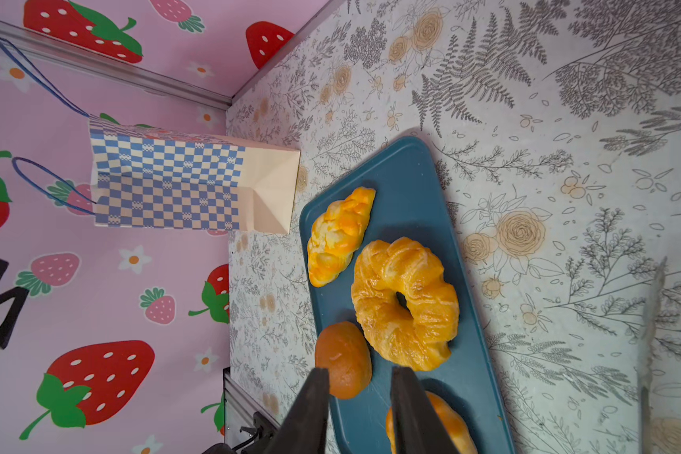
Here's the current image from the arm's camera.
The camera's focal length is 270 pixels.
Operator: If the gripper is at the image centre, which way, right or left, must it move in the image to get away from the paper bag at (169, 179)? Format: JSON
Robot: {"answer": "right"}
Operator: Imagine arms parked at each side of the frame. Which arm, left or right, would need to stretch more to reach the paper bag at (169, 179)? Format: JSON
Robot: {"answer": "right"}
